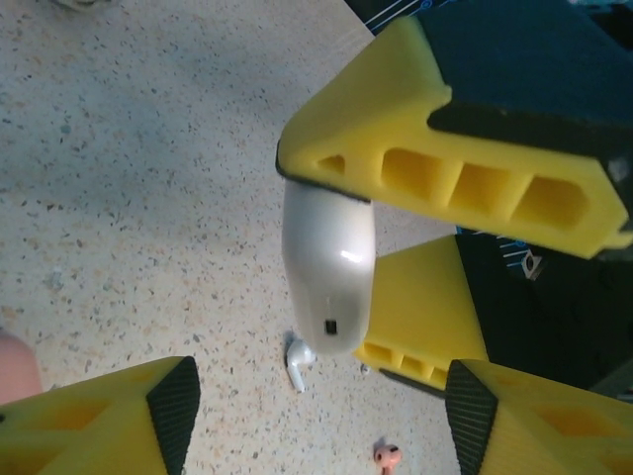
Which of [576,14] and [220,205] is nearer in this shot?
[576,14]

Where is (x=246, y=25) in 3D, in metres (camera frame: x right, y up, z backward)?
(-0.059, 0.178, -0.322)

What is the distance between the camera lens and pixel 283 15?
38.0cm

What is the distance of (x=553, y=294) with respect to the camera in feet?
0.396

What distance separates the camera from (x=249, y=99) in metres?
0.297

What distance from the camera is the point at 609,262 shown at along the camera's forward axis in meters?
0.097

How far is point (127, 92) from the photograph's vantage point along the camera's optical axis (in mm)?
208

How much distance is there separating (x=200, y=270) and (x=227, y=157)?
84 mm

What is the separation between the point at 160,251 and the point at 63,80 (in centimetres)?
9.3

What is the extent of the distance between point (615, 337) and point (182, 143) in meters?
0.221

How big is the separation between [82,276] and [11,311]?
0.028 meters

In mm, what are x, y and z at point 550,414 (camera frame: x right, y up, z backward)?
(40, -31, -66)

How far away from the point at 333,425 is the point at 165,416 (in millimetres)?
222

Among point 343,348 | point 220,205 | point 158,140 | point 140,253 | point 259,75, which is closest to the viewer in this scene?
point 343,348

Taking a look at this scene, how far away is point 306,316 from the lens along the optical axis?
9.3 cm

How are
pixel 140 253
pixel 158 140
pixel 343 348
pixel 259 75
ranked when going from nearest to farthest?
pixel 343 348, pixel 140 253, pixel 158 140, pixel 259 75

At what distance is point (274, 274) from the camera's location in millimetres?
266

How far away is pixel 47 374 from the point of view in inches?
5.71

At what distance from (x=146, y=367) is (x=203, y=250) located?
14.2 cm

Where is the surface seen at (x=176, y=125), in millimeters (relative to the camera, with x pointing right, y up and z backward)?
(-84, 67, -230)

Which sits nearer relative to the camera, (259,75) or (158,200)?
(158,200)

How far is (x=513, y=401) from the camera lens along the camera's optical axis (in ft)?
0.225

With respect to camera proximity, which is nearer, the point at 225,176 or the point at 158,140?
the point at 158,140
